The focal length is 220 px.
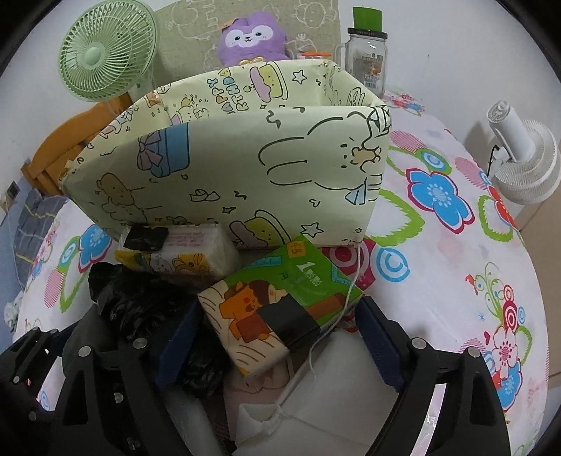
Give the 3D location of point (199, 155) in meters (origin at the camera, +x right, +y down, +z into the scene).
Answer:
(-0.032, -0.034, 0.078)

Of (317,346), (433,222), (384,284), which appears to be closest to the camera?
(317,346)

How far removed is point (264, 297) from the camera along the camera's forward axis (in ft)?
0.33

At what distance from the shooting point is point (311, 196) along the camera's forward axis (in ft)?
0.33

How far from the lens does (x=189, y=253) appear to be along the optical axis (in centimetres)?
9.8

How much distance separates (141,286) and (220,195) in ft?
0.25

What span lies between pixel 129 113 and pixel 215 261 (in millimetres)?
173

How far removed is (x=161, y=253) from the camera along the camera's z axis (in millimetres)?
101

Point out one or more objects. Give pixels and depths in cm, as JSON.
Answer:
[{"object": "green tissue pack", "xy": [281, 302], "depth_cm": 9.7}]

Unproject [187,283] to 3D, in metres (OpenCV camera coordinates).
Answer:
(-0.054, 0.025, 0.118)

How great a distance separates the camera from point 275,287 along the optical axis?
10.3 cm

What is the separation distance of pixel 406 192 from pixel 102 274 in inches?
10.02

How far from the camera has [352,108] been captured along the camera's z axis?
2.62 inches

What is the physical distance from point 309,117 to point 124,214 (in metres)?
0.12

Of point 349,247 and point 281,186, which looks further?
point 349,247

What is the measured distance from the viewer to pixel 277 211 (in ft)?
0.36

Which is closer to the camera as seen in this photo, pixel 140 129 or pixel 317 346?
pixel 317 346

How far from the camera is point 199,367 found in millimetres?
85
